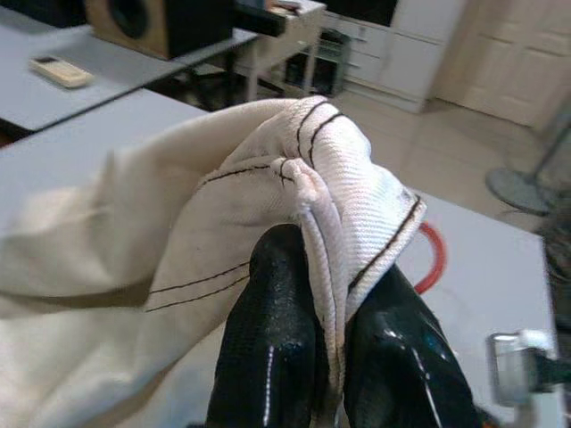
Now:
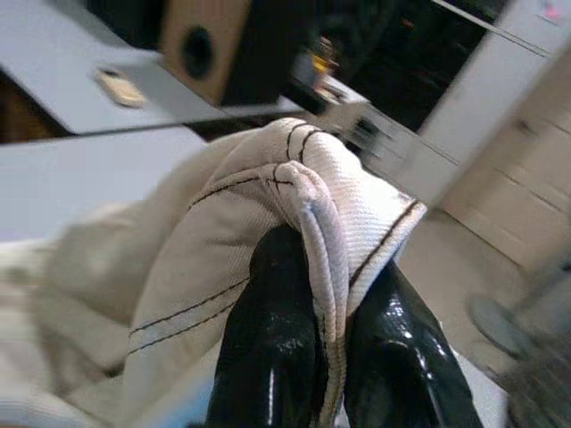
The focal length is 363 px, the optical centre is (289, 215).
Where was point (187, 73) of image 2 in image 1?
[125, 35]
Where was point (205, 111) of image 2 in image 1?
[159, 68]
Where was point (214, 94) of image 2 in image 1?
[161, 48]
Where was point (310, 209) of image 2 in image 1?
moved
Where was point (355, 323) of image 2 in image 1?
on the gripper
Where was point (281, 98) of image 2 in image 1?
[235, 31]
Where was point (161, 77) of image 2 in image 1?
[102, 48]
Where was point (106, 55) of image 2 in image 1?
[36, 45]
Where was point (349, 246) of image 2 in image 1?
moved
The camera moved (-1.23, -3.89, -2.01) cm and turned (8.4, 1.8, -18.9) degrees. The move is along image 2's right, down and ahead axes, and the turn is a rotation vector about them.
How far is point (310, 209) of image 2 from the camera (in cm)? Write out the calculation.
In image 1: it moved, so can't triangulate
Depth by eye ≈ 6.3 cm
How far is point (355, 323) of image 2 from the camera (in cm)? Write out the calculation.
In image 1: it moves with the camera, so can't triangulate
Depth by eye ≈ 6.0 cm
